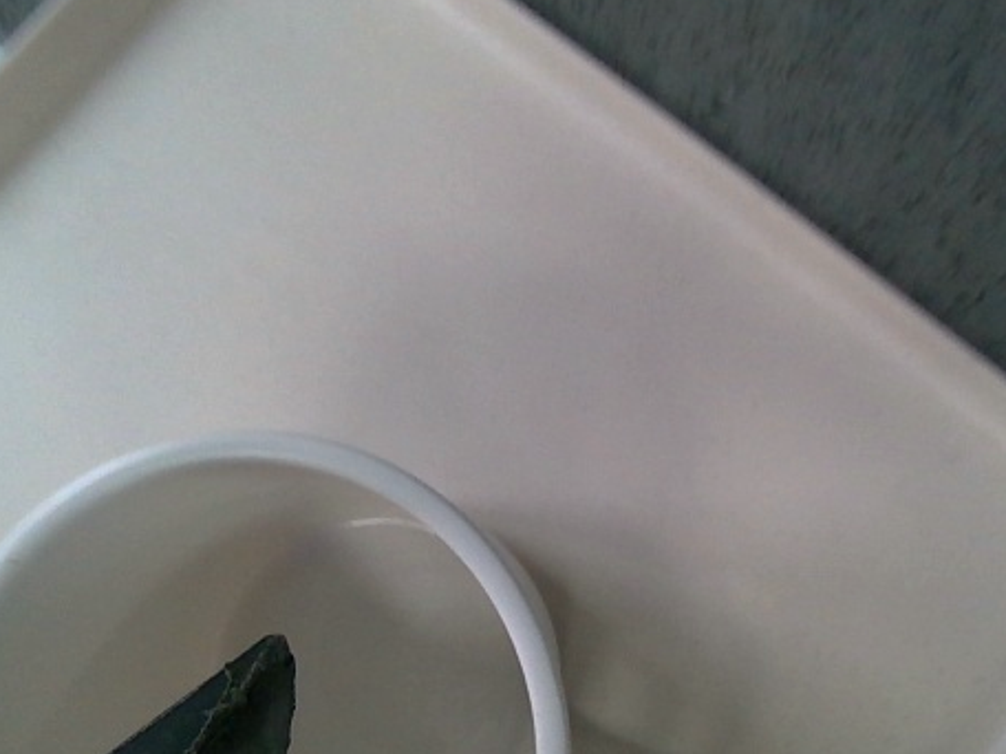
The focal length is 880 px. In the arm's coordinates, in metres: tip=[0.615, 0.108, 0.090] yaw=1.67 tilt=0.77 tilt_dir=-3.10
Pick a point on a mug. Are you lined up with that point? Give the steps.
Mug: at (418, 691)
Where the gripper would land if lowered vertically: (590, 675)
Offset right in the picture: about -0.042 m
Offset up in the picture: about -0.005 m
Picture right, in the arm's axes = (cos(yaw), sin(yaw)) = (cos(1.67), sin(1.67)) = (-0.099, 0.995)
Picture up, in the arm's axes = (-sin(yaw), cos(yaw)) = (-0.995, -0.099)
Move = offset right * picture right + offset up * picture up = -0.042 * (-0.099, 0.995) + (-0.005) * (-0.995, -0.099) = (0.009, -0.041) m
New position = tip + move = (0.615, 0.108) + (0.009, -0.041) = (0.624, 0.067) m
Distance to move = sqrt(0.009^2 + (-0.041)^2) = 0.042 m
Lined up (within 0.02 m)? 0.042 >= 0.02, so no
